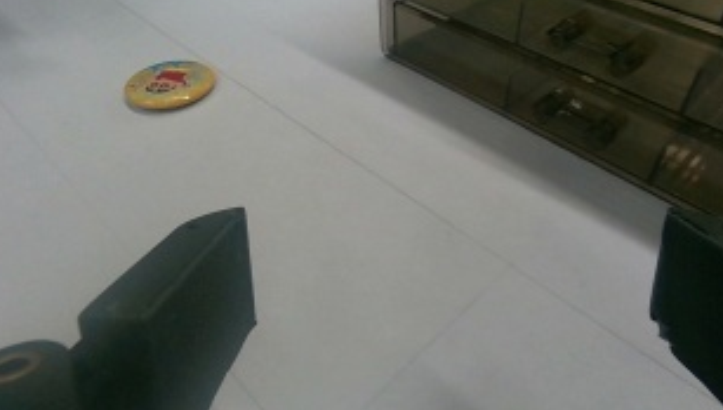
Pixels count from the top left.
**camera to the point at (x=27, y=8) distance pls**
0.349 m

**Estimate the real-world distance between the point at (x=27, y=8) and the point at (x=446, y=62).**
0.281 m

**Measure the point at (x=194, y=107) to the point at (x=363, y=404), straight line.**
0.175 m

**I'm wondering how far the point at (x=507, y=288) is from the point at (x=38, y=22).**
0.329 m

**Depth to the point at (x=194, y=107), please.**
0.261 m

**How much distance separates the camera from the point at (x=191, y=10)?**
0.335 m

